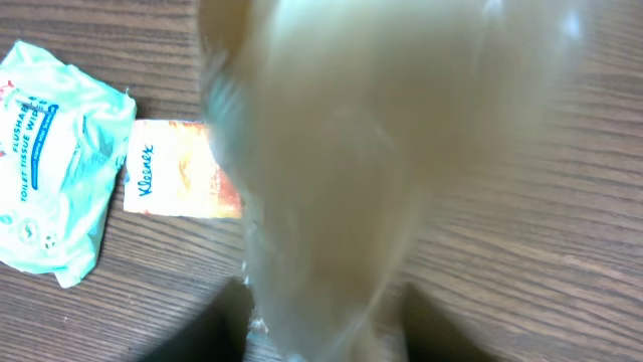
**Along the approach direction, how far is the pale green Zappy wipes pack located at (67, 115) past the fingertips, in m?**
Ignoring sideways offset, the pale green Zappy wipes pack located at (67, 115) is ahead of the fingertips along the gripper's axis by 0.096 m.

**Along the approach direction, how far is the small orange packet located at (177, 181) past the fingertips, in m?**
Ignoring sideways offset, the small orange packet located at (177, 181) is ahead of the fingertips along the gripper's axis by 0.087 m.

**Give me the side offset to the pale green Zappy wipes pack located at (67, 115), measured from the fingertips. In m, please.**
To be in line with the pale green Zappy wipes pack located at (67, 115), the fingertips should slide 0.133 m left.

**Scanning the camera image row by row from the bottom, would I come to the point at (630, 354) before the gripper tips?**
Yes.

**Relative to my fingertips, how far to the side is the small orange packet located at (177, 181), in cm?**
In the left-right direction, the small orange packet located at (177, 181) is displaced from the claw by 7.8 cm left.

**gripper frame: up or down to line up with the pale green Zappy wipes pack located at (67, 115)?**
For pointing at the pale green Zappy wipes pack located at (67, 115), the required vertical shift in the gripper frame is up.

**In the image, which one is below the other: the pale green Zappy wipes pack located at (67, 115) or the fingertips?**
In the image, the fingertips are below the pale green Zappy wipes pack located at (67, 115).

